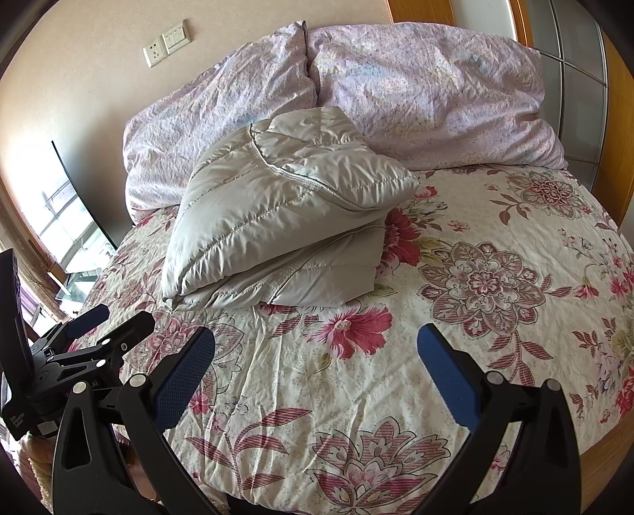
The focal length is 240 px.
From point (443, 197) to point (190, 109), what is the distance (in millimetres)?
570

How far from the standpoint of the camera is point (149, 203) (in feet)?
1.805

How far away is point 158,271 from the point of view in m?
0.378

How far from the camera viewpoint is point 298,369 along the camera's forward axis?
0.682 feet

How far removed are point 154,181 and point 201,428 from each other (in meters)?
0.595

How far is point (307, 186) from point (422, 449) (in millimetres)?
251

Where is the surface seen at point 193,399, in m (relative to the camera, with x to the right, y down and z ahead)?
(-0.129, 0.149, 0.201)

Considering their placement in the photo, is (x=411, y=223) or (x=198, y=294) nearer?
(x=198, y=294)

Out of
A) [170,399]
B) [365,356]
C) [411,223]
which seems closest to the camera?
[170,399]

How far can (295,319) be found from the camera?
251mm

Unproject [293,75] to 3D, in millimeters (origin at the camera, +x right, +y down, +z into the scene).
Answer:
(-46, -360, 384)

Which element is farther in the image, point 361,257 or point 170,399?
point 361,257

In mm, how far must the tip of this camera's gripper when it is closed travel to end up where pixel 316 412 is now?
105

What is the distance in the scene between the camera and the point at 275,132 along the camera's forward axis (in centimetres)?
32.1

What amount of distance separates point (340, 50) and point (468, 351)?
535mm

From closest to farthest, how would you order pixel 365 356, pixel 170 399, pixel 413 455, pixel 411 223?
pixel 170 399
pixel 413 455
pixel 365 356
pixel 411 223

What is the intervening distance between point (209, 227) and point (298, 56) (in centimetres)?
41.9

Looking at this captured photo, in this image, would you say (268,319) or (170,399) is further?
(268,319)

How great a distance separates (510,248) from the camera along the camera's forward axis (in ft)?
0.778

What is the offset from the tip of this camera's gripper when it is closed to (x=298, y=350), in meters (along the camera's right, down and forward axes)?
(-0.018, 0.052, 0.093)

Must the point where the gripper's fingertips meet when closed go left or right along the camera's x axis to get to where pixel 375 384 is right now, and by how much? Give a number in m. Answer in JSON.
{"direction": "right", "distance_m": 0.048}

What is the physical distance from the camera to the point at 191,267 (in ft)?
0.745

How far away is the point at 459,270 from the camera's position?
239 millimetres

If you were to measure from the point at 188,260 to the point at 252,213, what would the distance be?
0.086 meters

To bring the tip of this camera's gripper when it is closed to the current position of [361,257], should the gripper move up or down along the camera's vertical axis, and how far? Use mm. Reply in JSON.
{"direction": "up", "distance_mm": 37}

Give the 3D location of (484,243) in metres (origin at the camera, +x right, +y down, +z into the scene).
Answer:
(0.211, -0.017, 0.254)

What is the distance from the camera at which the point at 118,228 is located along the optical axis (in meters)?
0.932
